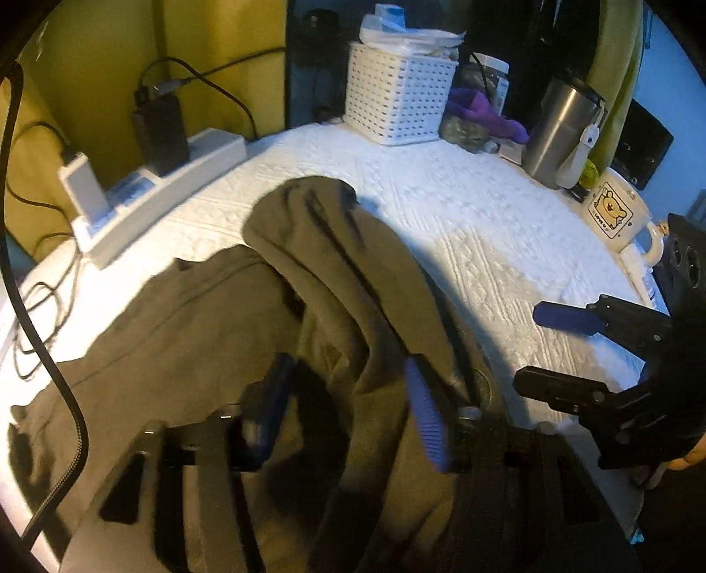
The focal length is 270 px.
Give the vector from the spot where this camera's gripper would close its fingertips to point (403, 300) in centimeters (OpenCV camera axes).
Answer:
(2.6, -3.0, 0.2)

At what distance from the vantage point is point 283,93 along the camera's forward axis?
0.235 m

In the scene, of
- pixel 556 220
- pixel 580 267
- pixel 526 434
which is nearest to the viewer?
pixel 526 434

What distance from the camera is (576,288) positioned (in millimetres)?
192

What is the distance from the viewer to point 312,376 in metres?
0.119

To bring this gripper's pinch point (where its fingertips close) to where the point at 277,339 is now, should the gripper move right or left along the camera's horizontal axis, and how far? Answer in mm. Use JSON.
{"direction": "left", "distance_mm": 36}

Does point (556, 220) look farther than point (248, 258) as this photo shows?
Yes

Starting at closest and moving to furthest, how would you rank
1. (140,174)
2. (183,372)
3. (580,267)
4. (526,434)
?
(526,434)
(183,372)
(140,174)
(580,267)

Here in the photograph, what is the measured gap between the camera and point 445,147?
0.966 ft

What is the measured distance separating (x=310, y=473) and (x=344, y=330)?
2.64 inches

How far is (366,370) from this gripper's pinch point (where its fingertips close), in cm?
1.9

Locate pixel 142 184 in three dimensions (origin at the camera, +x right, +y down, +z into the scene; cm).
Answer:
(-18.9, -9.8, 17.6)

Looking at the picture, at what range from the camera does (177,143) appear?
6.81 inches

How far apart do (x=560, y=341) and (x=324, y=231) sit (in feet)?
0.628

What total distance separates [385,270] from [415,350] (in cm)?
4.5

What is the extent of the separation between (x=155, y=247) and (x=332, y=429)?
0.188 m

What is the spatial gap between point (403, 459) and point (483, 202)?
24.2cm

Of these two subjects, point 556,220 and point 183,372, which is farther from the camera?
point 556,220

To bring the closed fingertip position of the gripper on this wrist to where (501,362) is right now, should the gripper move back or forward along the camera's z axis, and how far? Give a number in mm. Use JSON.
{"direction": "forward", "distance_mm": 20}

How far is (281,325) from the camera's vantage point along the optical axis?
0.431 ft

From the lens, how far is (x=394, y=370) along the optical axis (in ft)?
0.389

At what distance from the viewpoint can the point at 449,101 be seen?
0.295 metres

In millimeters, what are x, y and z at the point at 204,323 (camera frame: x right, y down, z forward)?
(-76, 16, 124)

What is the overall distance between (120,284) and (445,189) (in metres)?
0.301

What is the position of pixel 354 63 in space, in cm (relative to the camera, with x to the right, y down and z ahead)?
(0.2, -26.4, 22.9)

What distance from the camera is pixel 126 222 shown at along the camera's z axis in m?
0.160

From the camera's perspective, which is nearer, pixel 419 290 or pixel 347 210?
pixel 419 290
